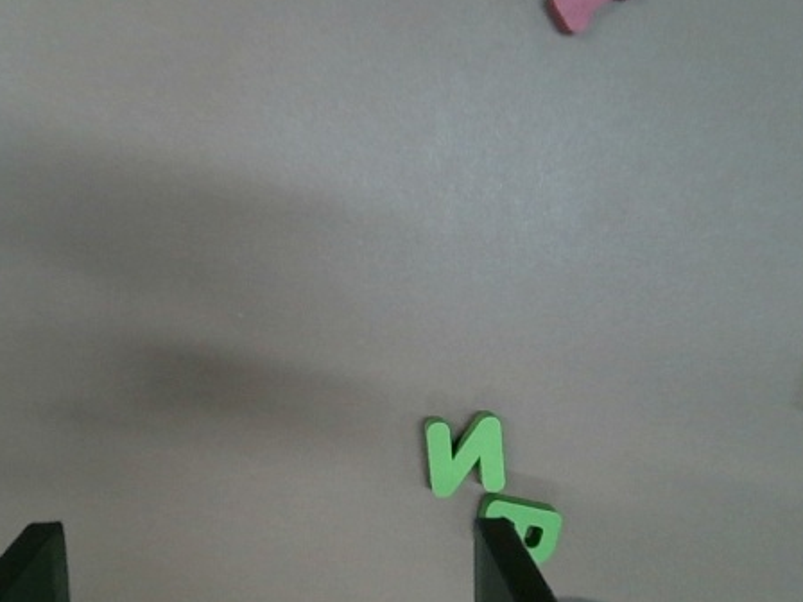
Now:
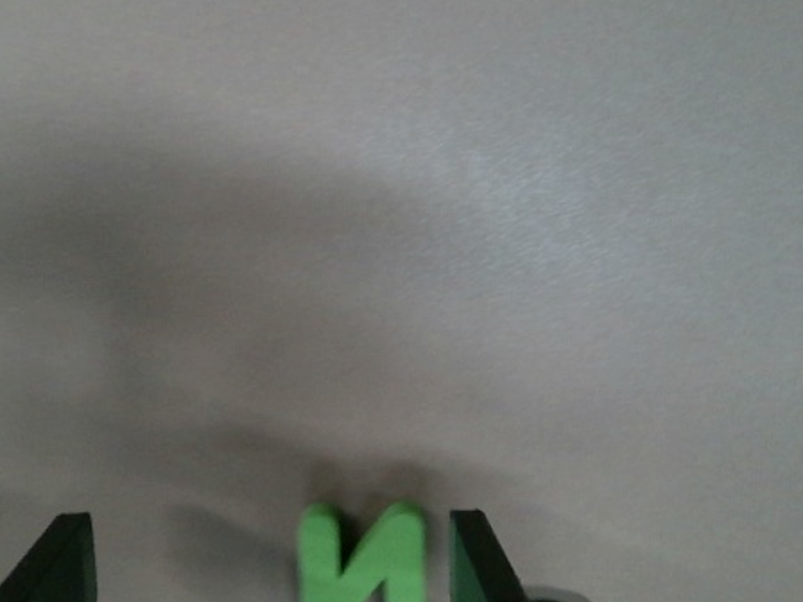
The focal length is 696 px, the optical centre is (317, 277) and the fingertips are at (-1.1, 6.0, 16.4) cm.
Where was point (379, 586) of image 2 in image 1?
[476, 463]
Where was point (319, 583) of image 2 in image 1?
[440, 463]
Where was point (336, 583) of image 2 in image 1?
[450, 462]
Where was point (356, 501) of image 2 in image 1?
[456, 413]
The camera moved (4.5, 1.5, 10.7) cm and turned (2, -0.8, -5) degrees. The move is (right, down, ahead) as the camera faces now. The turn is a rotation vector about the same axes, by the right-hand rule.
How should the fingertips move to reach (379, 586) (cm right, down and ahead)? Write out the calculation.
Same point in image 1: (476, 463)
Lens distortion: small
Corrected for the turn = (476, 463) rotated by (-2, 0.8, 5) degrees = (470, 504)
Shift in x = 470 − 379 = 91 px
Pixels from centre = 470 − 317 = 153 px
Depth = (focal length × move right − pixels from centre × move ahead) / shift = (696 × 4.5 − 153 × 10.7) / 91 = (3132 − 1637.1) / 91 = 1494.9 / 91 = 16.4 cm
Right of the camera = (x − centre x) × depth / focal length = (379 − 317) × 16.4 / 696 = 1.5 cm
Down from the camera = (y − centre y) × depth / focal length = (586 − 277) × 16.4 / 696 = 7.3 cm
From the fingertips = (right, down, depth) − fingertips = (1.5, 7.3, 16.4) − (-1.1, 6.0, 16.4) = (2.6, 1.3, 0.0) cm
Between the fingers? maybe
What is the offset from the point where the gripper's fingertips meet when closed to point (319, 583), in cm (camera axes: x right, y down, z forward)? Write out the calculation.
Same point in image 1: (440, 463)
Lens distortion: small
Corrected for the turn = (440, 463) rotated by (-2, 0.8, 5) degrees = (433, 500)
Shift in x = 433 − 319 = 114 px
Pixels from centre = 433 − 317 = 116 px
Depth = (focal length × move right − pixels from centre × move ahead) / shift = (696 × 4.5 − 116 × 10.7) / 114 = (3132 − 1241.2) / 114 = 1890.8 / 114 = 16.6 cm
Right of the camera = (x − centre x) × depth / focal length = (319 − 317) × 16.6 / 696 = 0.0 cm
Down from the camera = (y − centre y) × depth / focal length = (583 − 277) × 16.6 / 696 = 7.3 cm
From the fingertips = (right, down, depth) − fingertips = (0.0, 7.3, 16.6) − (-1.1, 6.0, 16.4) = (1.1, 1.3, 0.2) cm
Between the fingers? maybe
